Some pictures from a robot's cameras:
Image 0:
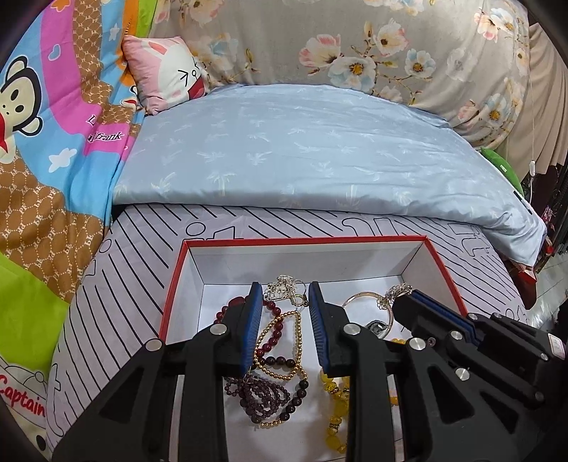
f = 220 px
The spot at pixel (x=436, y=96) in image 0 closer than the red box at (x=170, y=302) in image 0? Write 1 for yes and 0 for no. 0
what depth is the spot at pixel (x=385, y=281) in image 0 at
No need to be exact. Maybe 22 cm.
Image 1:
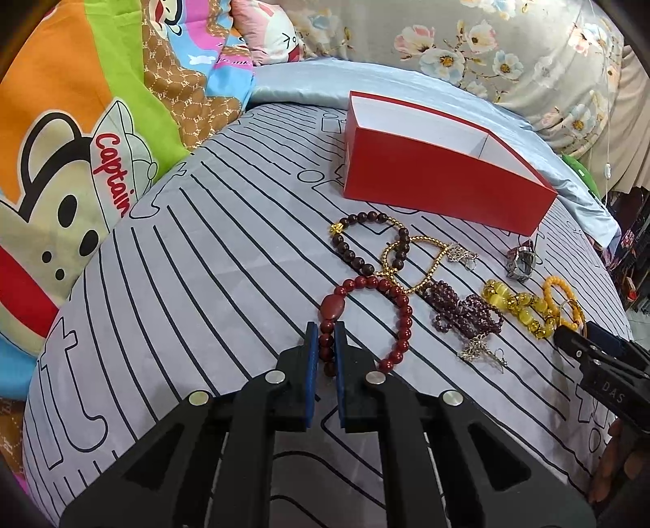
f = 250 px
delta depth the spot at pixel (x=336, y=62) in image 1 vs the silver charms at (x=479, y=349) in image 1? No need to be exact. 67 cm, approximately.
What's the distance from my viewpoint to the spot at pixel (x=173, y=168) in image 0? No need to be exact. 30 cm.
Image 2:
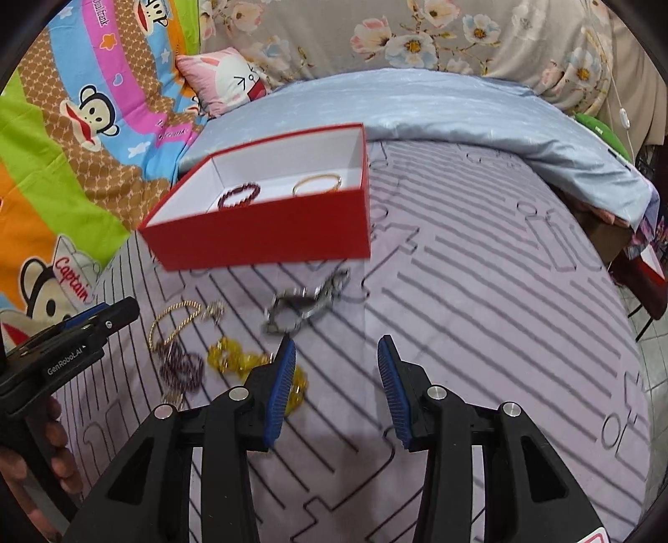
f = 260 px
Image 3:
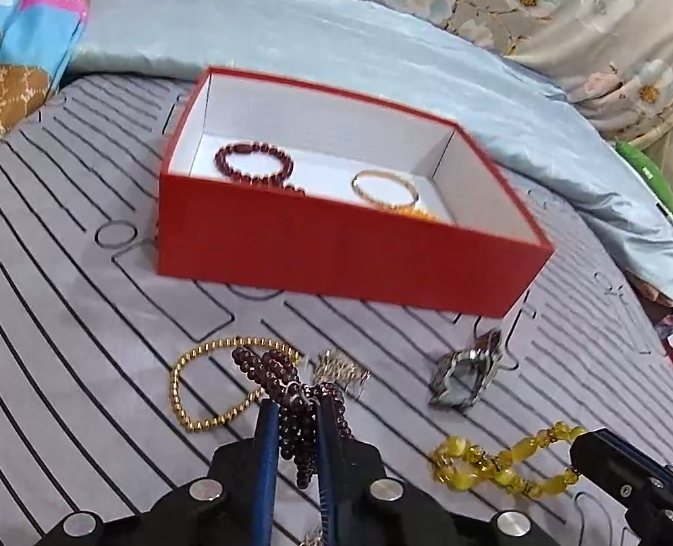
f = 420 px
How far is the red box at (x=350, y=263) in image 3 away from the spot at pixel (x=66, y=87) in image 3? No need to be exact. Roughly 39 cm in a straight line.
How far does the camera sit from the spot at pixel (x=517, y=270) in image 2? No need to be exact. It's about 18 cm away.
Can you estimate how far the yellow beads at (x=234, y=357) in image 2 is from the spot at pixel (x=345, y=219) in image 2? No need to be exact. ~13 cm
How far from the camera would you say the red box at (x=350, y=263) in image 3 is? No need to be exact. It's 22 cm away.
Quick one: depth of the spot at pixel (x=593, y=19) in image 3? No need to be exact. Close to 92 cm.
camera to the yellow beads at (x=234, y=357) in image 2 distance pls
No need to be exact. I'd say 17 cm.
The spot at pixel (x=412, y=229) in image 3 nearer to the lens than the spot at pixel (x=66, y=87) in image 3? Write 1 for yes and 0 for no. 1
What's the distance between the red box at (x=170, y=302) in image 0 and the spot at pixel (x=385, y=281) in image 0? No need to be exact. Somewhere around 21 cm.
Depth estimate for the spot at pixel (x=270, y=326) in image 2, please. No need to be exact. 18 cm.
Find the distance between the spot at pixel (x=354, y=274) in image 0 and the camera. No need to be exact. Close to 22 cm.
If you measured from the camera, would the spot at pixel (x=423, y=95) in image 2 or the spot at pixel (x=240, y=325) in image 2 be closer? The spot at pixel (x=240, y=325) in image 2.
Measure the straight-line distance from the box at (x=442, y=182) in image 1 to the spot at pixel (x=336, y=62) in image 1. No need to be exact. ~99 cm
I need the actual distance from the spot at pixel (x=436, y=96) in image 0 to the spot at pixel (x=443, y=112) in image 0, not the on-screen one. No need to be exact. Around 10 cm, point to point.
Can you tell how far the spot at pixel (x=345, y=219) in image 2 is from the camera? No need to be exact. Close to 18 cm.
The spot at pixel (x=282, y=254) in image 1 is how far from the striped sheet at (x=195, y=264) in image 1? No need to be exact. Close to 6 cm.
